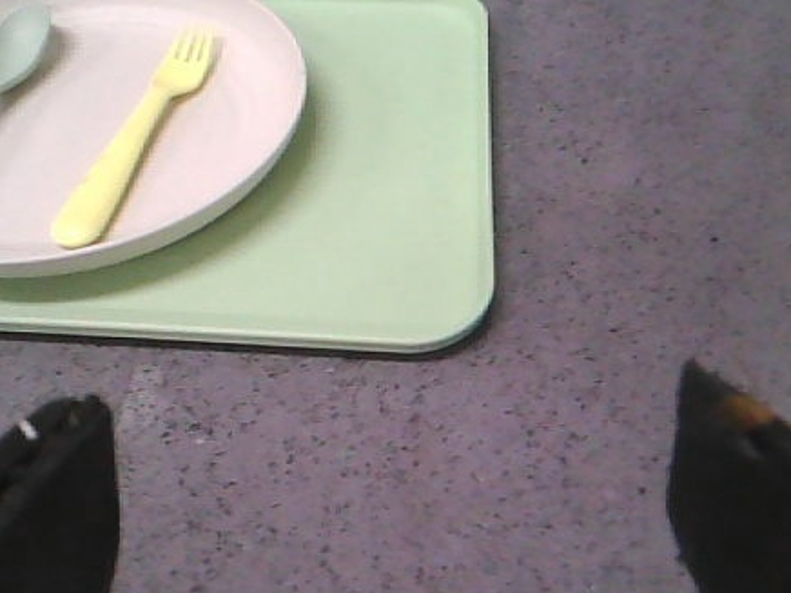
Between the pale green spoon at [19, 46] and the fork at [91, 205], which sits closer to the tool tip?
The fork.
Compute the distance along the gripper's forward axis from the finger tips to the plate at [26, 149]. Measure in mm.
Roughly 317 mm.
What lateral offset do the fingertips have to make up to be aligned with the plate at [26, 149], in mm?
Left: 171 mm.
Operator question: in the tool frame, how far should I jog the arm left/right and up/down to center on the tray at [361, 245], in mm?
Left: 8 mm / down: 77 mm.
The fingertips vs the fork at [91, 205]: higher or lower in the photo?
Lower.
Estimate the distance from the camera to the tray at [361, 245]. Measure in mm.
Roughly 382 mm.
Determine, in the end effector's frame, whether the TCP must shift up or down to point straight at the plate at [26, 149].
Down.
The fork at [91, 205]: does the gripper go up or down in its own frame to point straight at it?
Down.
